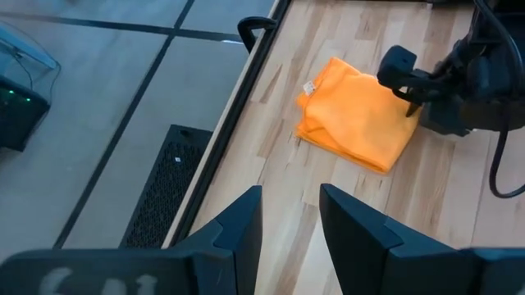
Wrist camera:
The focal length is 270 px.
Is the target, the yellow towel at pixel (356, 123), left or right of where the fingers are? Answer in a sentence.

The answer is right.

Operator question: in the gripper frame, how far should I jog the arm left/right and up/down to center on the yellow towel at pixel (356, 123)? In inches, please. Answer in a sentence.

It's 6.1 inches to the right and 2.5 inches down in the gripper's frame.

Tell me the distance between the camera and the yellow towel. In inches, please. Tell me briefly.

Somewhere near 19.0 inches.

